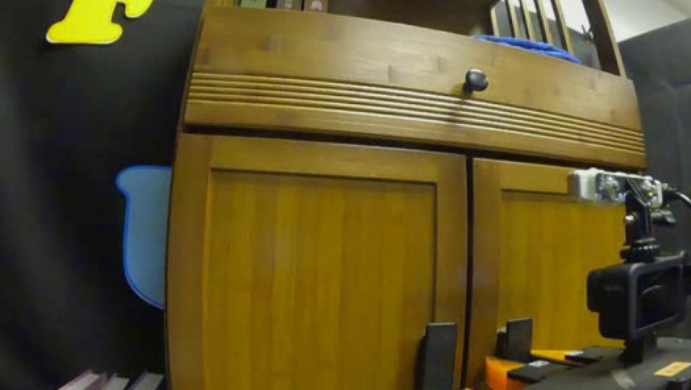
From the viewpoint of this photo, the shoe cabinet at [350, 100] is 0.40 meters away.
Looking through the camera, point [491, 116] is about 0.42 meters away.
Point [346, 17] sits 0.42 meters from the camera.
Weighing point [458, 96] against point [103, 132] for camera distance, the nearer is point [458, 96].
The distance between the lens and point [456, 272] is 0.40 meters.
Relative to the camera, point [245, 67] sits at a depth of 0.38 meters.
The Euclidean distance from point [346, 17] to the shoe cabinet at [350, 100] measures 0.12 meters.
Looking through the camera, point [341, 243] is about 0.38 meters away.
